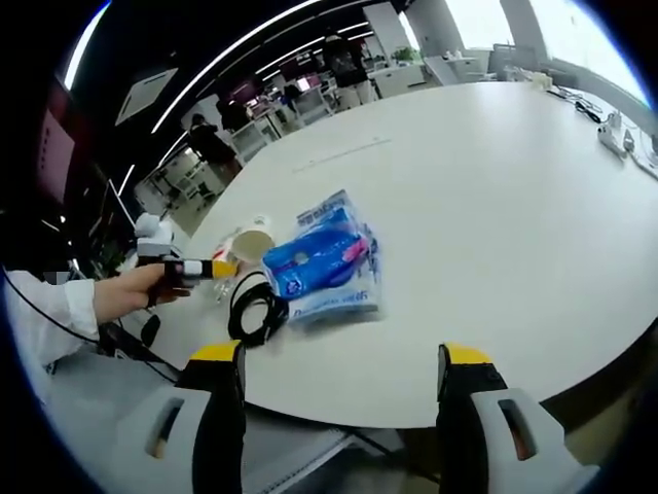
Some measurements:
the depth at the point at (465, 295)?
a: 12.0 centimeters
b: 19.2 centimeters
b
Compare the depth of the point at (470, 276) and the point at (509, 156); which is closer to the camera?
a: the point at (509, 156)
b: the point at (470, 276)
b
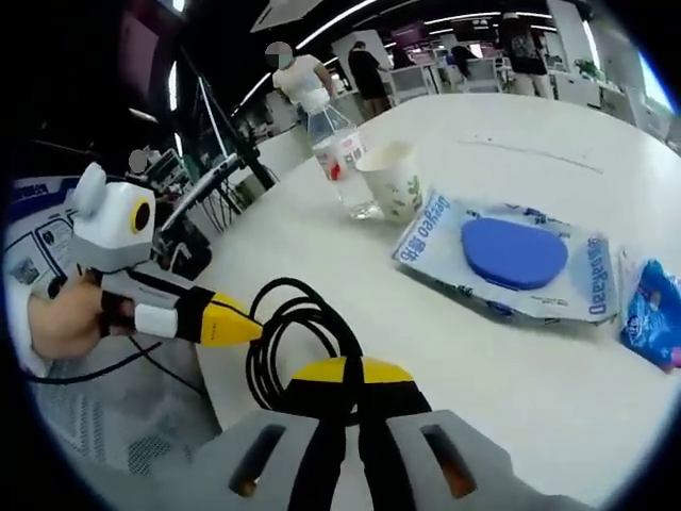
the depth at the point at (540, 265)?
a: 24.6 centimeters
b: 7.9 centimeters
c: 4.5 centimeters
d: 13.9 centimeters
d
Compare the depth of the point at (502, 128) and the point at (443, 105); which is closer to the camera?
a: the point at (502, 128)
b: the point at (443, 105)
a
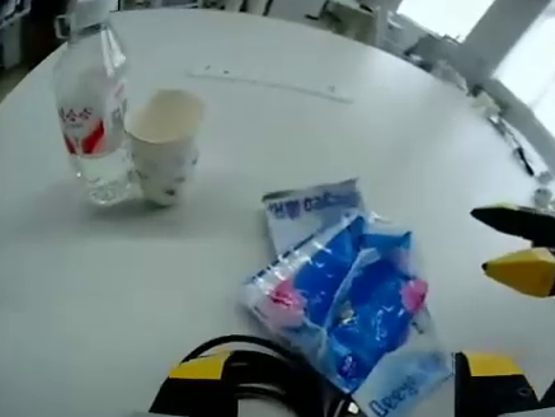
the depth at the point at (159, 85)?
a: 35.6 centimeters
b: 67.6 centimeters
a
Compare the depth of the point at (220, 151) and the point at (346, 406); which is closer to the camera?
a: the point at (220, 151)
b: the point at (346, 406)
b
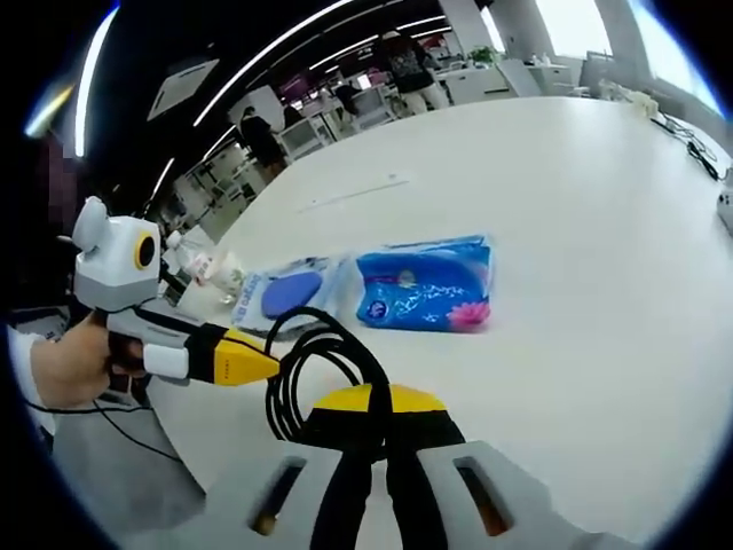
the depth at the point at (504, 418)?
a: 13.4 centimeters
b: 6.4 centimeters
a
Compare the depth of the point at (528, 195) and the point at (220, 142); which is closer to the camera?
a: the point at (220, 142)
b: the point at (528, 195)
b
